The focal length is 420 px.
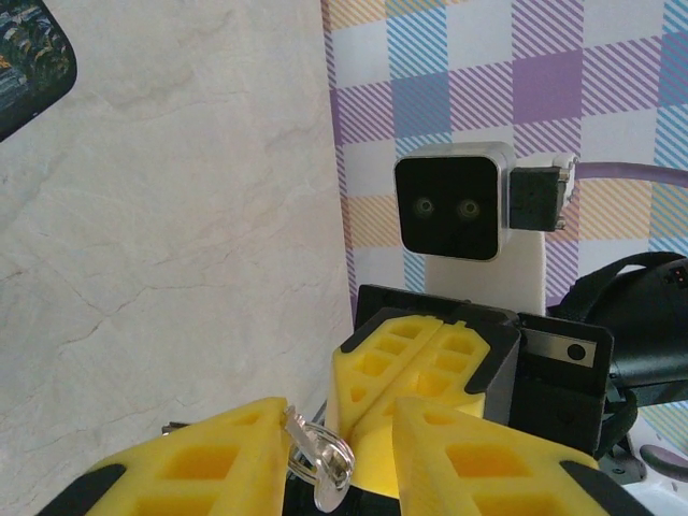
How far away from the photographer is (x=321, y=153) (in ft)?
1.91

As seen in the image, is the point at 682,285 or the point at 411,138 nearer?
the point at 682,285

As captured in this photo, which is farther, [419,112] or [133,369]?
[419,112]

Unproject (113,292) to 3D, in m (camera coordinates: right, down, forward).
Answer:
(-0.139, 0.021, 0.259)

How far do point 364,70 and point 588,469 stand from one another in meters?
0.69

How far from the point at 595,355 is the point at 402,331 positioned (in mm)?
71

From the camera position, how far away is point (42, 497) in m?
0.22

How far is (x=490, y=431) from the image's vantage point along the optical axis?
73 mm

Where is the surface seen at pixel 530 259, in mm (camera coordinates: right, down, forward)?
(75, 0, 164)

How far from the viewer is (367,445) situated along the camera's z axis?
0.10 metres

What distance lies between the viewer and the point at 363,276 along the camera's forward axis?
2.463ft

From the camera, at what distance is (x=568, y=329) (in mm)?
157

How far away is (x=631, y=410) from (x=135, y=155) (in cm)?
32.8

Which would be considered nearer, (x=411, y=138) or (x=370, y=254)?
(x=411, y=138)

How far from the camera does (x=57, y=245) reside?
0.23m

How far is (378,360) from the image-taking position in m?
0.13

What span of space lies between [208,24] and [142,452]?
0.37 m

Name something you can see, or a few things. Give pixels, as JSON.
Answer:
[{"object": "silvery key ring", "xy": [317, 450]}]
